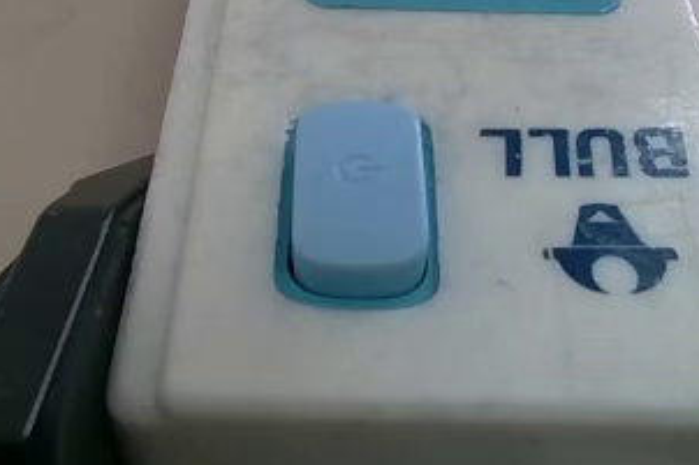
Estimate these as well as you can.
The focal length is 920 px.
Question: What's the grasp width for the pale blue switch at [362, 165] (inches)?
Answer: 0.4 in.

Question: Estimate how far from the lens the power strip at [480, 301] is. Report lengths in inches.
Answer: 2.8 in.

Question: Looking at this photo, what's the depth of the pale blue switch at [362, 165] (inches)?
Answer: 3.0 in.

